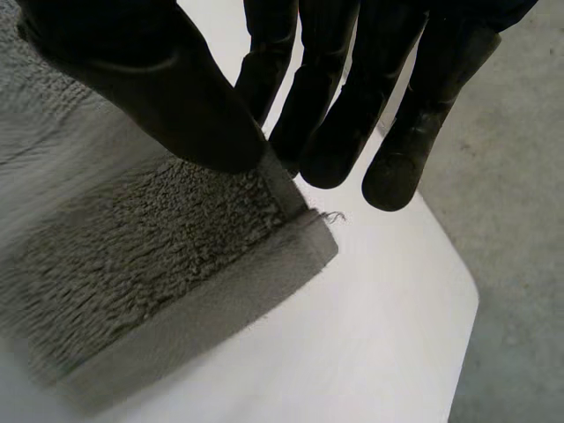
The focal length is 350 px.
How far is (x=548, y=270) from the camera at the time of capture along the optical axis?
55.6 cm

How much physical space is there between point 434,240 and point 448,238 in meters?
0.063

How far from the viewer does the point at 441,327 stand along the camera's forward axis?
19.23 inches

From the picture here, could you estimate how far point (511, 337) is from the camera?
619 mm

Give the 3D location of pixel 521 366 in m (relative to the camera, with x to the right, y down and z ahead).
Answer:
(0.439, 0.286, 0.623)

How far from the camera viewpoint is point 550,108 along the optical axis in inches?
19.57

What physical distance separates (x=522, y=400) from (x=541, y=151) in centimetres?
46.5

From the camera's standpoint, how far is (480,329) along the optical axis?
64.7 cm

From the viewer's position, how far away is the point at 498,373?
0.652m

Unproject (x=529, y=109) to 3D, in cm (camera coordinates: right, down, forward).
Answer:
(37.2, -14.7, 51.1)

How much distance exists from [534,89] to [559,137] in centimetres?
7.9

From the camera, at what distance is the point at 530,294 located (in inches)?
22.88

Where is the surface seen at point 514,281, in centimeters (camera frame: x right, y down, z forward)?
(40.3, 12.5, 59.0)

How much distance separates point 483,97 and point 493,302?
0.359 m

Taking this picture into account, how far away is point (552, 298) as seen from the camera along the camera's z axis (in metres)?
0.564

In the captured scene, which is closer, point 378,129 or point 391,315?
point 391,315

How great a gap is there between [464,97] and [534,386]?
53.0 centimetres

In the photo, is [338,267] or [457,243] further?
[457,243]

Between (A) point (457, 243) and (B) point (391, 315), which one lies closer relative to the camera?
(B) point (391, 315)

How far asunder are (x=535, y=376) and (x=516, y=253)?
0.778ft

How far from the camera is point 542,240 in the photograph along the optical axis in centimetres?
54.9
